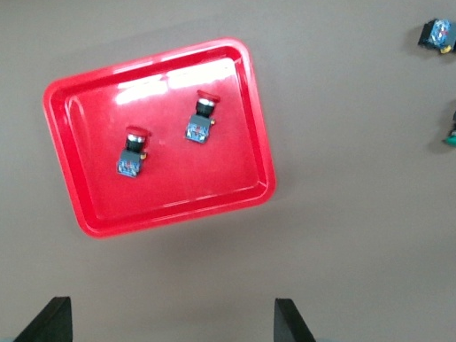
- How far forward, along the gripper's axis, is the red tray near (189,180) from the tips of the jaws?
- 411mm
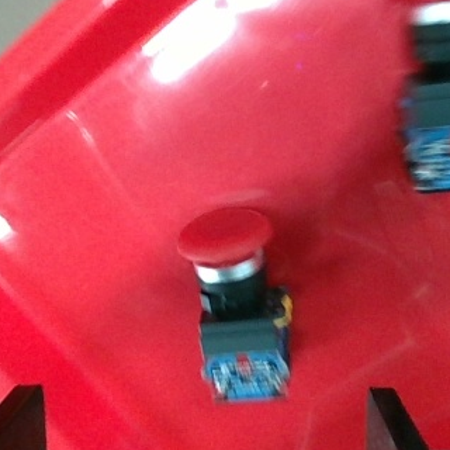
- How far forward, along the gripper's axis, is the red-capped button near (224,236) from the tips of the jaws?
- 53mm
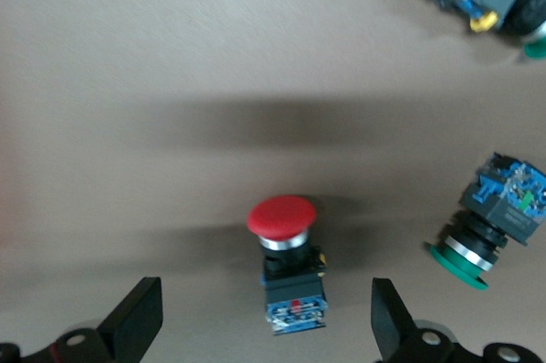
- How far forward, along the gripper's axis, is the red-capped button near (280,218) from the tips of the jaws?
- 36mm
